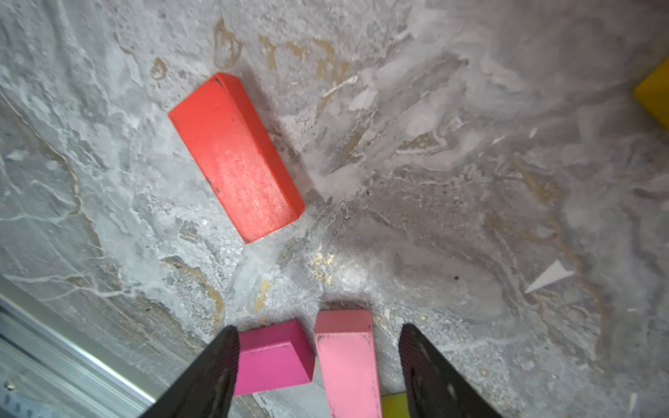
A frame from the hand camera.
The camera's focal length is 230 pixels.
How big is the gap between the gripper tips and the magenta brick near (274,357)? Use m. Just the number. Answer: 0.045
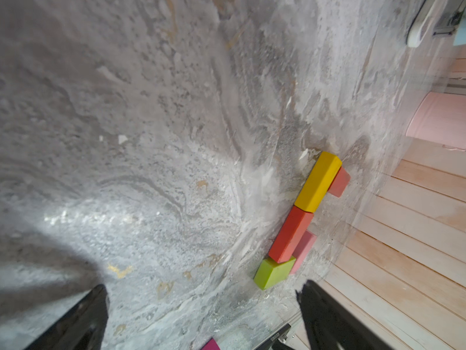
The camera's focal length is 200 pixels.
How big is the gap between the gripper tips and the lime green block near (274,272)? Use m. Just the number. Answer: 0.154
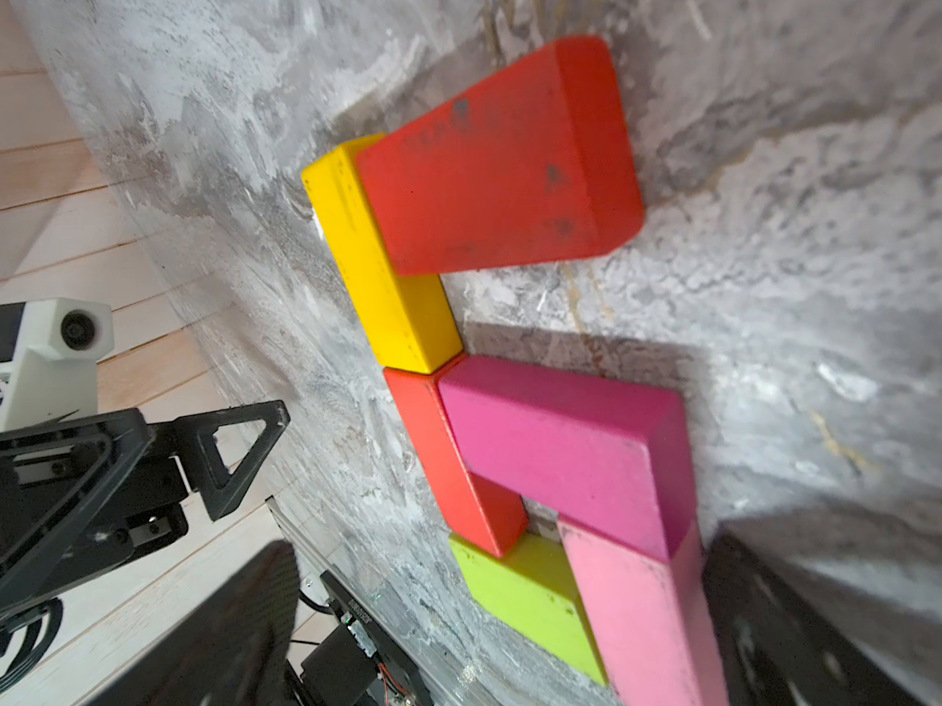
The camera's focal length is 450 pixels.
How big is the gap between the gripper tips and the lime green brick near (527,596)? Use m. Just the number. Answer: 0.056
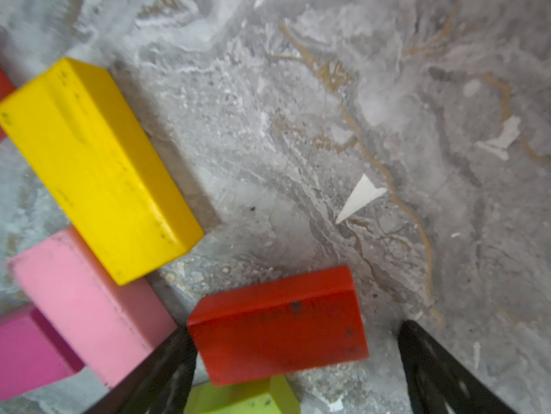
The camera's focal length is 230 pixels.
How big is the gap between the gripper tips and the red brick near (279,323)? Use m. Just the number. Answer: 0.022
